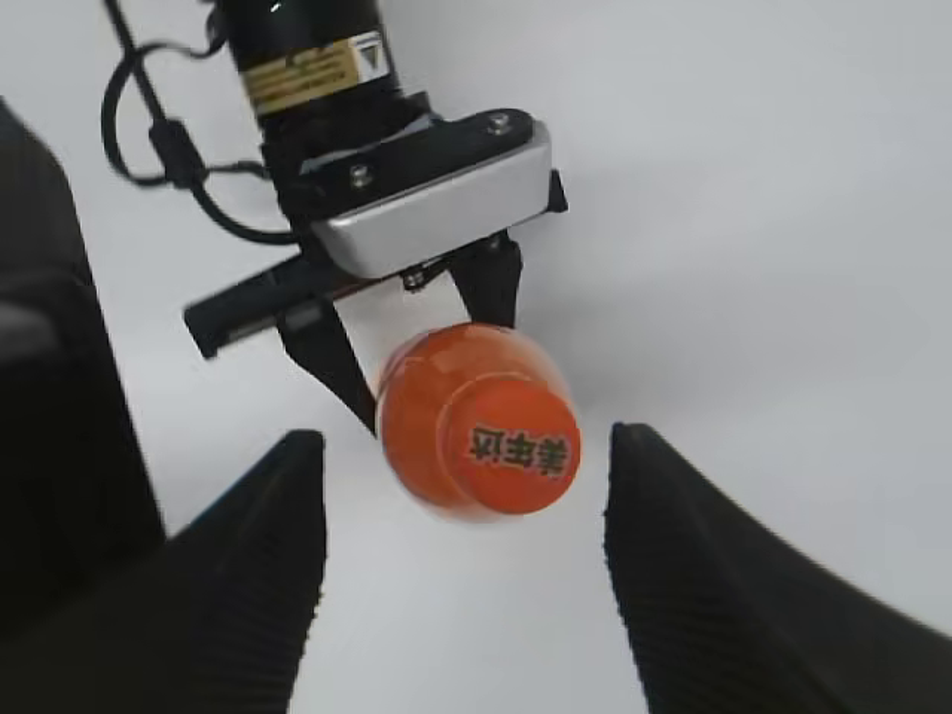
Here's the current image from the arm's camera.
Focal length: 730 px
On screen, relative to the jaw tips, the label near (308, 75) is higher.
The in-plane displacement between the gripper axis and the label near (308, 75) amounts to 53 mm left and 49 mm up.
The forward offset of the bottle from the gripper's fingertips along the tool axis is 35 mm.
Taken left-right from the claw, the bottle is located 2 mm right.
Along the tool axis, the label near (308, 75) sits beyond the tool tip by 166 mm.
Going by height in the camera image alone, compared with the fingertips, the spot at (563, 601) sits lower.
